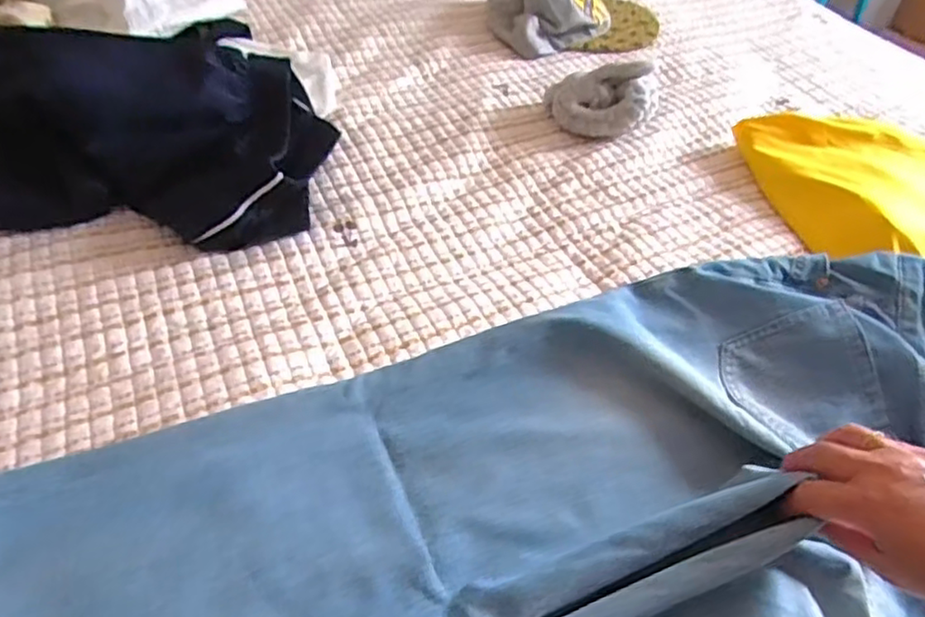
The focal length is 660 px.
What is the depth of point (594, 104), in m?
0.72
